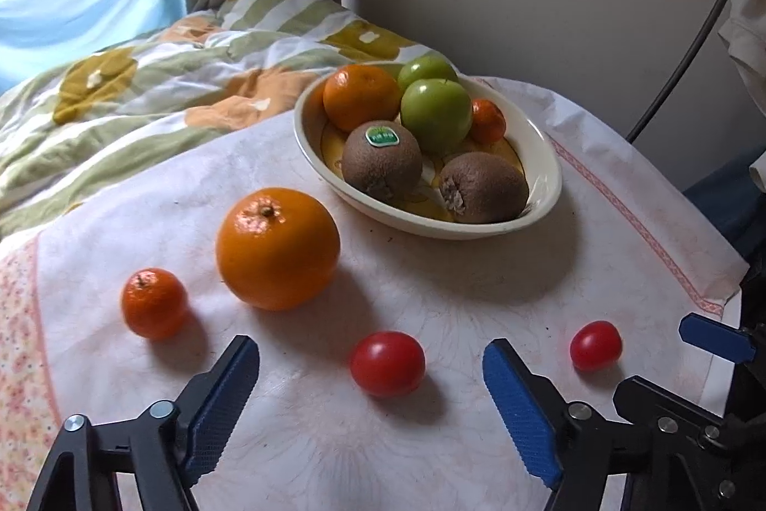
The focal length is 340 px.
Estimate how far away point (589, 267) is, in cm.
21.6
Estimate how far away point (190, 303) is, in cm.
16.4
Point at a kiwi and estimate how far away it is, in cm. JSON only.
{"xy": [482, 189], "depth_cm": 17.9}
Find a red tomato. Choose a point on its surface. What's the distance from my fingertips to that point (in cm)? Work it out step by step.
Where the fingertips would meet: at (371, 339), depth ≈ 13.1 cm
Red tomato: at (387, 363), depth ≈ 13.7 cm
Forward = object depth - fingertip depth = 13.7 - 13.1 = 0.6 cm
Right of the fingertips ≈ 0.7 cm
Down from the fingertips ≈ 1.2 cm
Total distance = √(forward² + right² + down²) = √(0.6² + 0.7² + 1.2²) = 1.5 cm
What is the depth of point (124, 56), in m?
0.53
